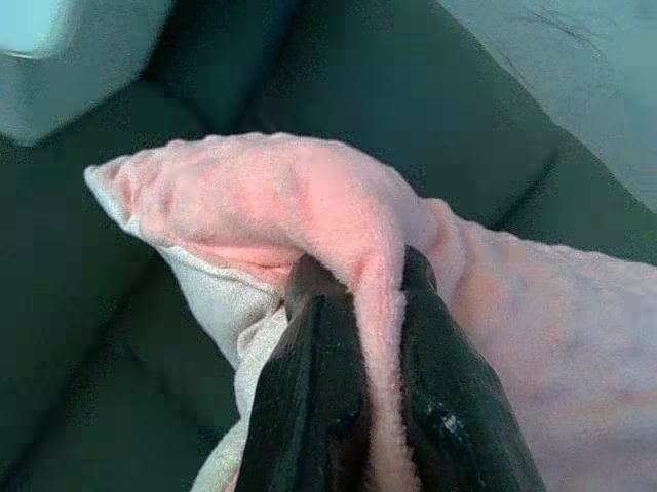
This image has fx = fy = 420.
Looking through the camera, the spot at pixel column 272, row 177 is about 10.3 centimetres away.
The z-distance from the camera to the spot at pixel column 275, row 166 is 10.5 centimetres.
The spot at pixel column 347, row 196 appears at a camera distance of 8.4 centimetres.
